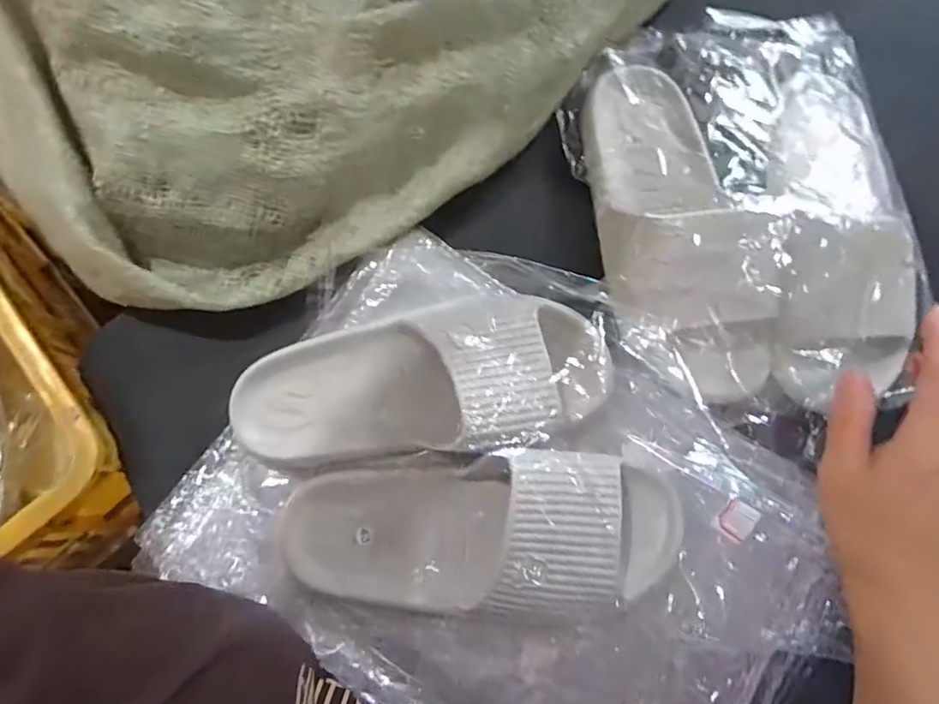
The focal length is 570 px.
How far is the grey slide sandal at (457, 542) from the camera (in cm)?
37.1
